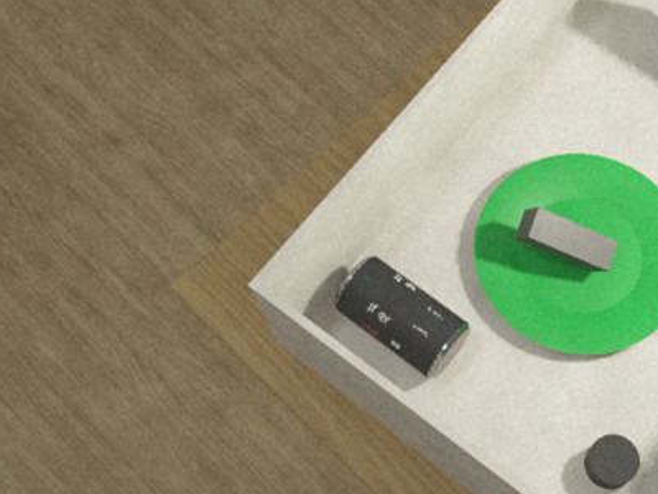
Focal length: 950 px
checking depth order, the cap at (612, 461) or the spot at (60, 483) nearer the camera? cap at (612, 461)
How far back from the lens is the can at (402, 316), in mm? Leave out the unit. 890
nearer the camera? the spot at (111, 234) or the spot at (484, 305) spot at (484, 305)
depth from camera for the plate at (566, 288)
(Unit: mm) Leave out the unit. 948
